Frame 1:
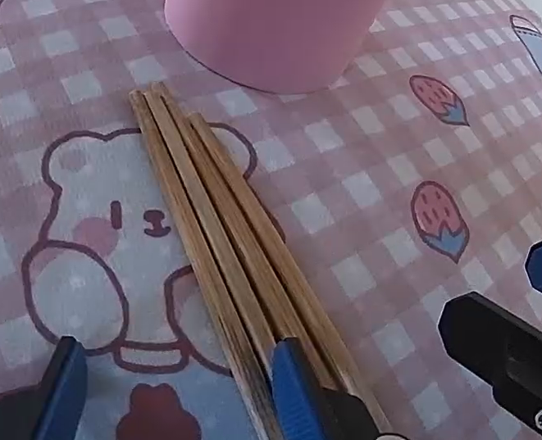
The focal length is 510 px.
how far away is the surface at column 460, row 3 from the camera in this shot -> 28.1 cm.
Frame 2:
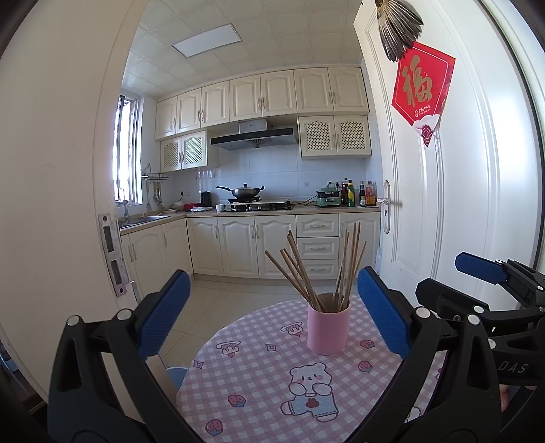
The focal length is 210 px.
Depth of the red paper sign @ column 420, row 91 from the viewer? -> 49.6 cm.
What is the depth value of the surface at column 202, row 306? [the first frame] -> 13.6 cm.
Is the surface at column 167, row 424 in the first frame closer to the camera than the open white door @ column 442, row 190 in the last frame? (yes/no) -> Yes.
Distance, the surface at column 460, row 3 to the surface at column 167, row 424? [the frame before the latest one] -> 28.7 cm.
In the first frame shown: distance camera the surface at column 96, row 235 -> 13.5 cm.
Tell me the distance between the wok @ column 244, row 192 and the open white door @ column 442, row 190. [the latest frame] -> 196.6 cm.
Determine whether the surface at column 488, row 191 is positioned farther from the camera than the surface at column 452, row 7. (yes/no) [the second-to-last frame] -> No.
